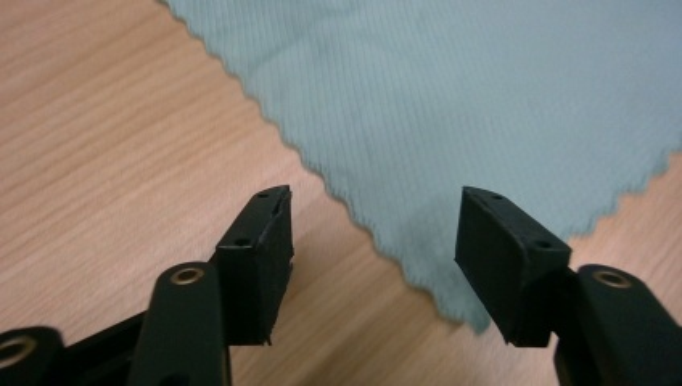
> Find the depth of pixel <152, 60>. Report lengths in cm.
14.4 cm
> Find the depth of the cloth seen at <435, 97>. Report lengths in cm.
13.9 cm
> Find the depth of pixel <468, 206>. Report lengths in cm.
8.9 cm
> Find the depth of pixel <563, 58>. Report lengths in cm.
14.8 cm
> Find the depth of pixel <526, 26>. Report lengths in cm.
15.5 cm
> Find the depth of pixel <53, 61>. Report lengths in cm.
14.3 cm
